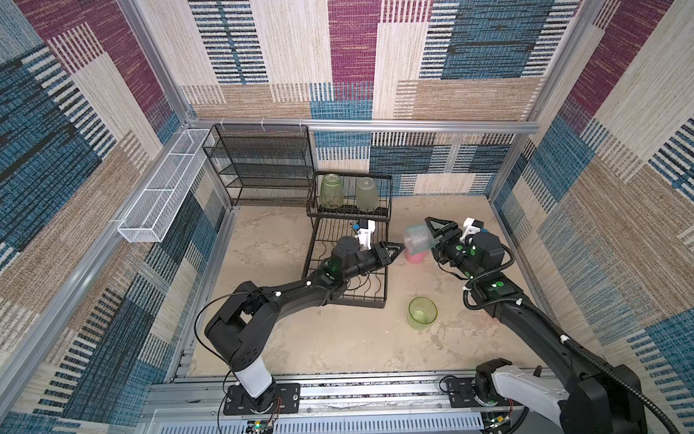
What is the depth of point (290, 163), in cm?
112.9
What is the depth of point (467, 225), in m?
0.741
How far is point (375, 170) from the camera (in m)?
1.165
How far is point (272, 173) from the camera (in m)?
1.164
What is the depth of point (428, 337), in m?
0.855
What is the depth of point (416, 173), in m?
1.183
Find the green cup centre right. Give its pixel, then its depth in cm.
(423, 311), 89.5 cm
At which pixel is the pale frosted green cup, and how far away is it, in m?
(367, 187), 0.856 m
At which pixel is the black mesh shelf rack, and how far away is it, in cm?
(260, 164), 112.8 cm
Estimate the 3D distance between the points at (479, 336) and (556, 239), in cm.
40.2
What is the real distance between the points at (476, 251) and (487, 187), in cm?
76.7
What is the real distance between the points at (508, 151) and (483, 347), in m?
0.749
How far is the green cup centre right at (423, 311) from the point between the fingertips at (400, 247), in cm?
25.1
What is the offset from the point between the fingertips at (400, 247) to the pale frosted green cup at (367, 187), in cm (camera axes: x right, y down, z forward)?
-9.4, -18.5, 5.2
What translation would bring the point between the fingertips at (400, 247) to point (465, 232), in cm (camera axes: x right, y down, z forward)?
15.4, -4.7, -8.3
